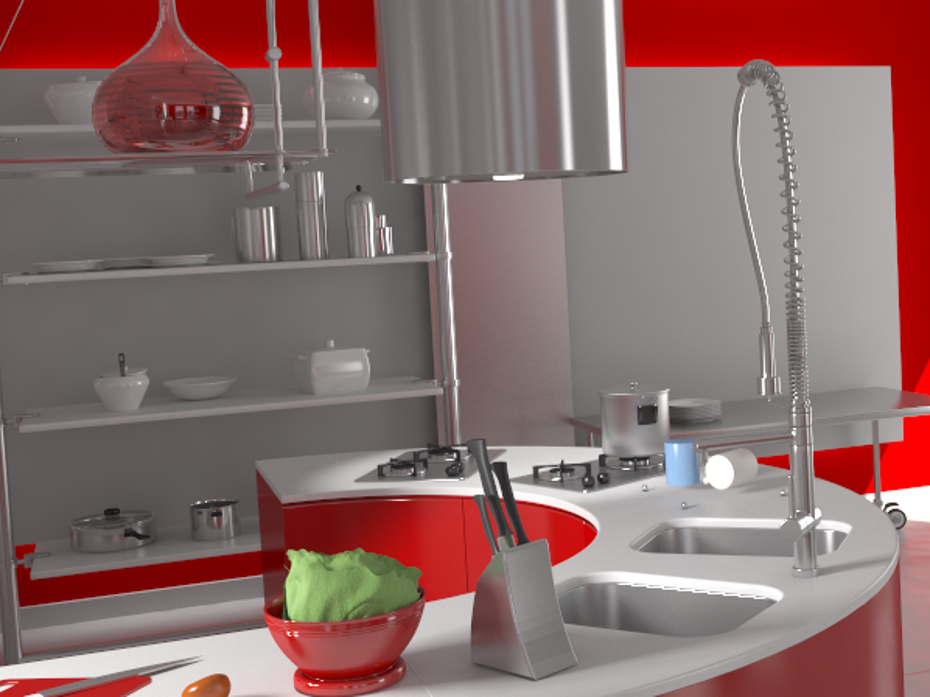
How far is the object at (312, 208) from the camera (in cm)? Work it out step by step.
Endpoints: (307, 168), (315, 260)
Actual span ≈ 34.6 cm
Span in the image = sqrt((315 - 307)^2 + (260 - 168)^2) = 92 px
Focal length ≈ 1380 px
Distance from the camera = focal length * actual span / span in the image = 1380 * 34.6 / 92 = 519.0 cm
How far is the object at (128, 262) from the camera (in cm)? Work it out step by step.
Endpoints: (98, 264), (152, 261)
Actual span ≈ 20.1 cm
Span in the image = sqrt((152 - 98)^2 + (264 - 261)^2) = 54 px
Distance from the camera = focal length * actual span / span in the image = 1380 * 20.1 / 54 = 513.7 cm
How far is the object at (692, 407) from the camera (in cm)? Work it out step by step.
Endpoints: (669, 406), (721, 406)
Actual span ≈ 22.0 cm
Span in the image = 721 - 669 = 52 px
Distance from the camera = focal length * actual span / span in the image = 1380 * 22.0 / 52 = 583.8 cm
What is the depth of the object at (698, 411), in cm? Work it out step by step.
Endpoints: (669, 412), (721, 413)
Actual span ≈ 22.0 cm
Span in the image = sqrt((721 - 669)^2 + (413 - 412)^2) = 52 px
Distance from the camera = focal length * actual span / span in the image = 1380 * 22.0 / 52 = 583.8 cm
